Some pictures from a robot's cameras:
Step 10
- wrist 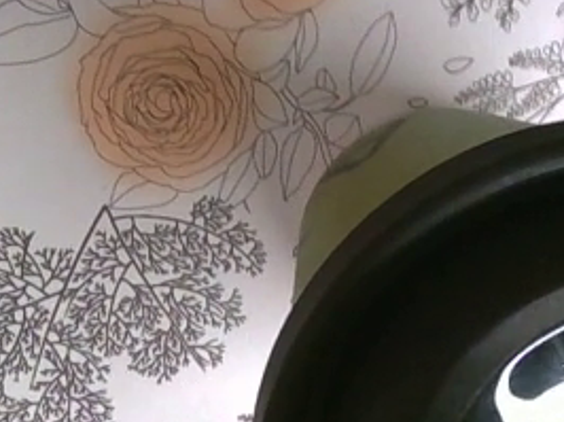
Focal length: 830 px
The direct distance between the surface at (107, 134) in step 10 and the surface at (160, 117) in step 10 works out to 13 mm.
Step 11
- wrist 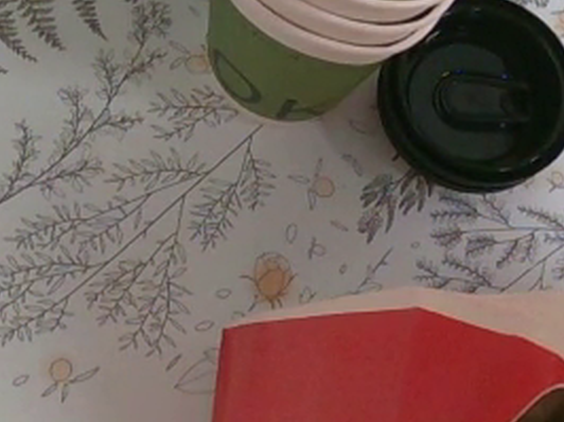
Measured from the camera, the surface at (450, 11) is 367 mm away.
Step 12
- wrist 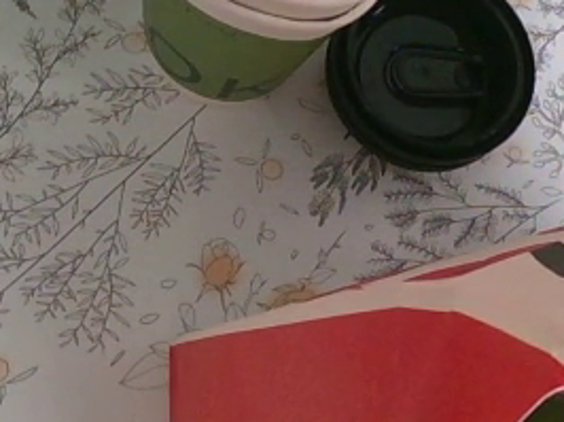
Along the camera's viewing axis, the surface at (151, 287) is 333 mm out.
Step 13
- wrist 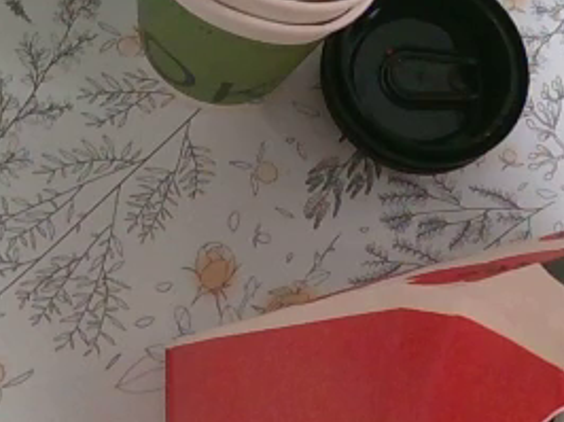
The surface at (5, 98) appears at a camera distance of 340 mm.
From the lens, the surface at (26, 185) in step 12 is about 332 mm away.
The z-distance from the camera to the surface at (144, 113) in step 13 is 352 mm.
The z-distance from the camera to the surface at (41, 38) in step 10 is 190 mm.
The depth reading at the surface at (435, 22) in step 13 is 371 mm.
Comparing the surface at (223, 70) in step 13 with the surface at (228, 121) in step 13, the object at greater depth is the surface at (228, 121) in step 13.
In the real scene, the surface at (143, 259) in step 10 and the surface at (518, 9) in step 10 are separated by 108 mm, point to point.
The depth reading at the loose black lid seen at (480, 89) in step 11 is 379 mm.
